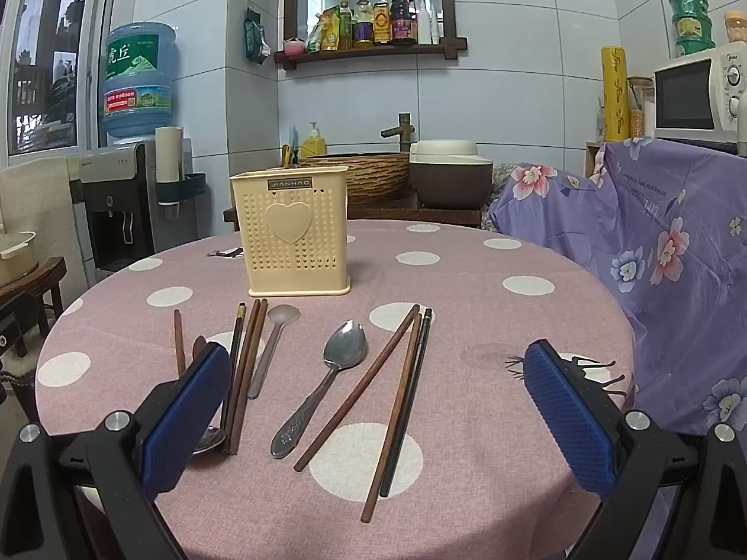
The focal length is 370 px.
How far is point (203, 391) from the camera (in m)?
0.085
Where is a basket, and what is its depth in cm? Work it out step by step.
Pixel: (291, 212)
Opposite edges: (241, 234), (346, 229)
Size in the image = sqrt((346 - 241)**2 + (234 - 229)**2) = 105 px
Real size ~ 13.1 cm
Distance from the camera = focal length * real size / size in the image = 370 * 13.1 / 105 = 46.2 cm
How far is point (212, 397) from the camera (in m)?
0.090
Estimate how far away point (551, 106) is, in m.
1.261
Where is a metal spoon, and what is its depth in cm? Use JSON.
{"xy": [347, 348], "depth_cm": 30.8}
